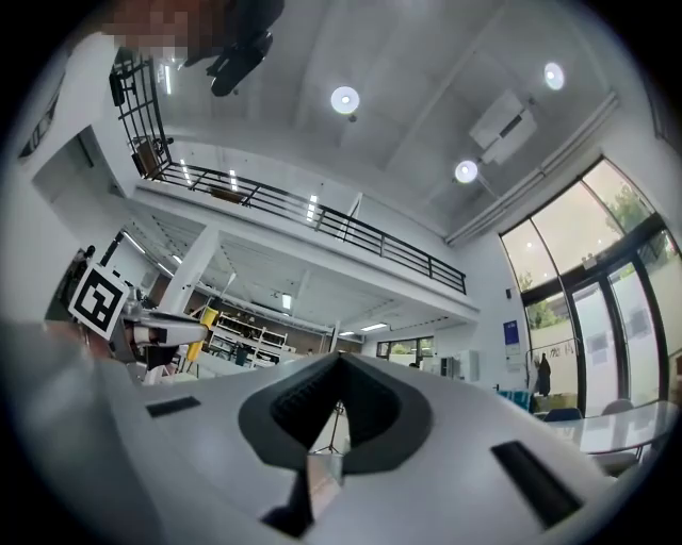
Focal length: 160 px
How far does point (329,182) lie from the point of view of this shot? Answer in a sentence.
The range from the camera to point (329,182) is 507.4 cm.
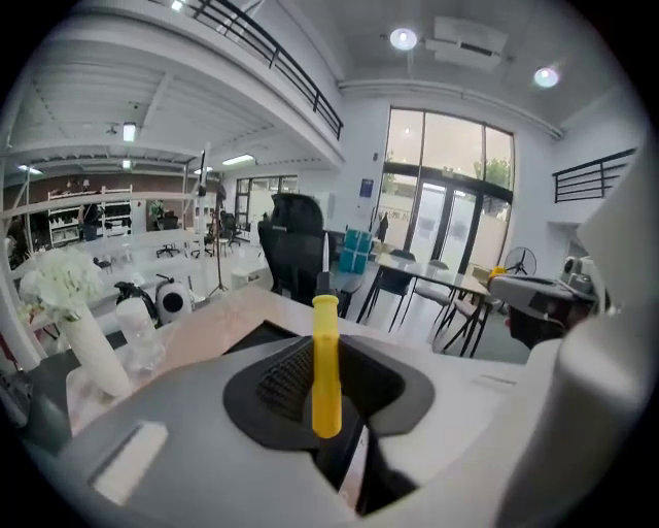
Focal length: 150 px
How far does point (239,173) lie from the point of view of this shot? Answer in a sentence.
The range from the camera to point (239,173) is 544.8 cm.
